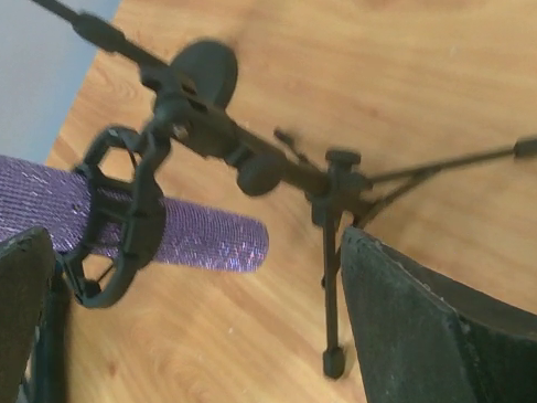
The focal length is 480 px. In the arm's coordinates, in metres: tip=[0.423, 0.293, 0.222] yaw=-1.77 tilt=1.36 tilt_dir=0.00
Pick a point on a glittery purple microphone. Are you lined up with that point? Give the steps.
Glittery purple microphone: pixel (35, 202)
Where the gripper would land if lowered straight down: (435, 309)
Offset right in the image ≈ -0.094 m
Offset up in the image ≈ 0.034 m
Image right, in the arm's axes = (cos(yaw), sin(yaw)) = (cos(-1.77), sin(-1.77)) = (-0.198, -0.980)
Image up, in the arm's axes = (-sin(yaw), cos(yaw)) = (0.980, -0.198)
Move = offset right * image right + offset up * image up = -0.094 * (-0.198, -0.980) + 0.034 * (0.980, -0.198) = (0.052, 0.085) m
New position = tip + move = (0.423, 0.293) + (0.052, 0.085) = (0.475, 0.378) m
Length of the move = sqrt(0.052^2 + 0.085^2) = 0.100 m
Lined up (within 0.02 m)? 0.100 >= 0.02, so no
